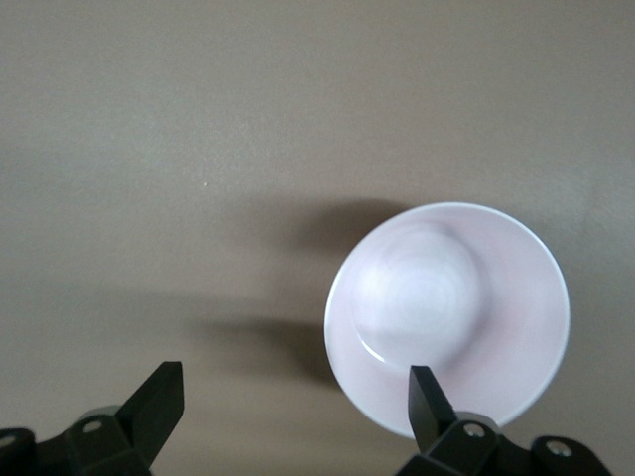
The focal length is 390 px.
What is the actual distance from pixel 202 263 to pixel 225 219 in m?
0.029

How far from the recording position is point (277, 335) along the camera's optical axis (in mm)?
228

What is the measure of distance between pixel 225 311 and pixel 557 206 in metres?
0.205

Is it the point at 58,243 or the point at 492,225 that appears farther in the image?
the point at 58,243

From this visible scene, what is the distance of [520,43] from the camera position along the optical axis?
0.703 feet

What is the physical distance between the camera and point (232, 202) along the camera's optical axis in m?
0.218

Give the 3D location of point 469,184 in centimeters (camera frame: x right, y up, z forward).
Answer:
(8.7, 3.3, 22.2)

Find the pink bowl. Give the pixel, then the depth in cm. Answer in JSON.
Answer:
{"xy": [446, 316], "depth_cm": 22.6}

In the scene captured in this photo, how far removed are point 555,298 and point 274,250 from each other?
0.496 feet

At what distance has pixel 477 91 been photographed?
0.710ft

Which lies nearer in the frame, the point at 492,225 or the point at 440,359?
the point at 492,225

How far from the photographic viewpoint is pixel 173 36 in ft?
0.682

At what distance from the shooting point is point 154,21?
20.7 cm

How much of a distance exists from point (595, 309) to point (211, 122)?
0.254 metres

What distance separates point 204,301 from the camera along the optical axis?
22.4 centimetres

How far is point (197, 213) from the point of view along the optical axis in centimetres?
21.9

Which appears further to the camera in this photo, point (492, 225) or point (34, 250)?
point (34, 250)

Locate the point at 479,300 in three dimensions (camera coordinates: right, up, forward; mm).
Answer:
(93, -34, 224)
